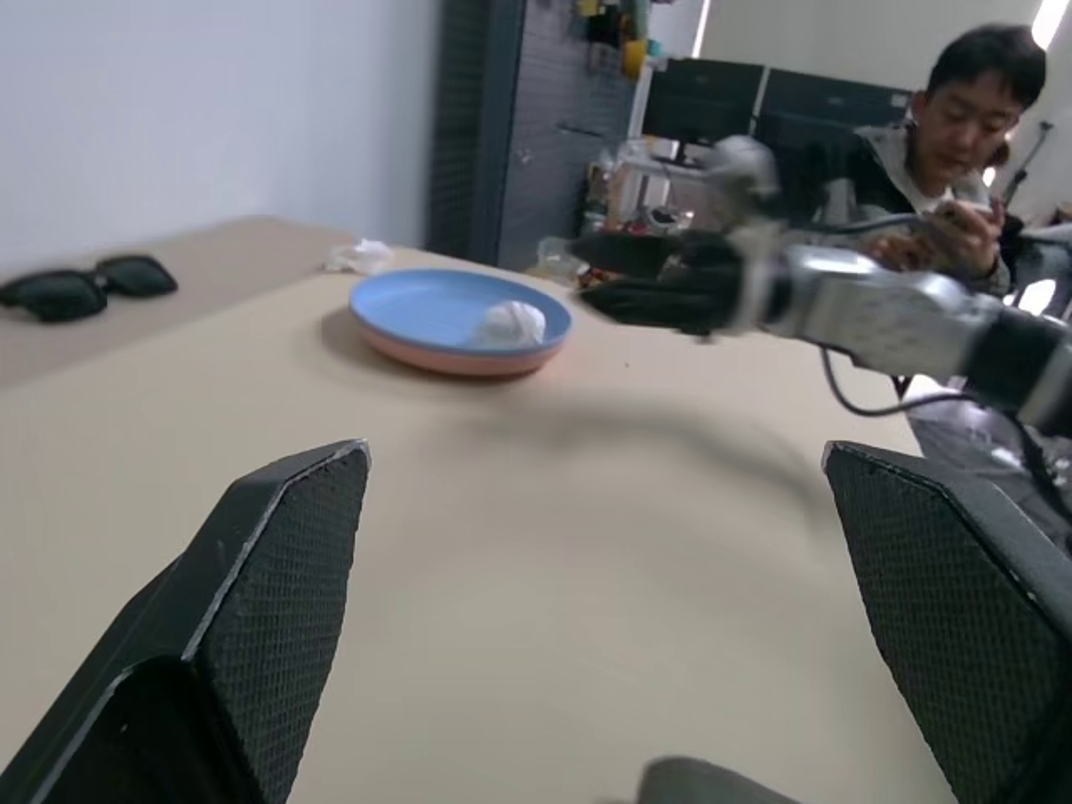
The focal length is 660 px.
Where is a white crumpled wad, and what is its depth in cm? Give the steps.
Location: (511, 324)
Edges: (479, 324), (545, 324)
Span in the image = 545 − 479 = 66 px
Real span ≈ 5.5 cm
Depth = focal length × real span / span in the image = 660 × 5.5 / 66 = 55.0 cm
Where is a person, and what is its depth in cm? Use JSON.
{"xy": [970, 118], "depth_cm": 106.0}
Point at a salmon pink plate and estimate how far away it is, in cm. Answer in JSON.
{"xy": [456, 357], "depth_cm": 49.3}
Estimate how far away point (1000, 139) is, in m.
1.082
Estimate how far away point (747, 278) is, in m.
0.394
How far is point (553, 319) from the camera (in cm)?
59.7
